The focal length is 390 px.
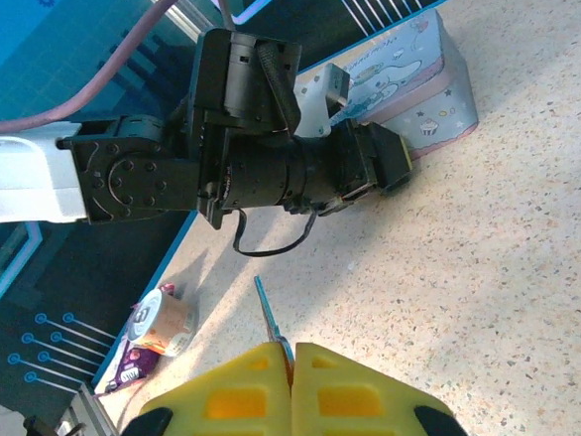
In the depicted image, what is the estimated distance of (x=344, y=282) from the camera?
380mm

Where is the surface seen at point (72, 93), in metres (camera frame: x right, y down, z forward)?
(-0.409, -0.233, 0.717)

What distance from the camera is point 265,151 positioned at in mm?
288

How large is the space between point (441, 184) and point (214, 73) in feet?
0.76

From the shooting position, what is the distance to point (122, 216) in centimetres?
25.7

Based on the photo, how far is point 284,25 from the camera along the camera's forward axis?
78.0 cm

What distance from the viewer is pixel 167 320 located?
509mm

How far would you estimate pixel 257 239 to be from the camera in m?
0.55

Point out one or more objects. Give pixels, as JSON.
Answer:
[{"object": "key", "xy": [269, 318]}]

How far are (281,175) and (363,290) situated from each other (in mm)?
139

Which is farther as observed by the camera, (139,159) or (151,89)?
(151,89)

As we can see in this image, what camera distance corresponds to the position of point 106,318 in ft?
2.45

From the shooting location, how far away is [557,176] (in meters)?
0.29

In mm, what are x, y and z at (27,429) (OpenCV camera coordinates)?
(-255, 204, 369)

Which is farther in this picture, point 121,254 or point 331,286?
point 121,254

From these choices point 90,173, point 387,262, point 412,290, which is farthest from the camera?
point 387,262

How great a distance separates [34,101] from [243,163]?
0.61 meters

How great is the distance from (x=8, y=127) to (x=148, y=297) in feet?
1.20
